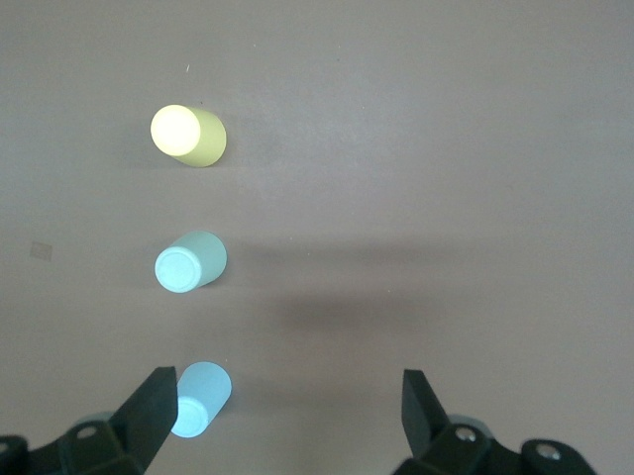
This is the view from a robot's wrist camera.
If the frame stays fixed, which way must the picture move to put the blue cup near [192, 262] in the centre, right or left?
Right

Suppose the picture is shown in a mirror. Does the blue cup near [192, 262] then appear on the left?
No

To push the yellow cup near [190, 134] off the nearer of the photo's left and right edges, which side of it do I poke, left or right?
Right

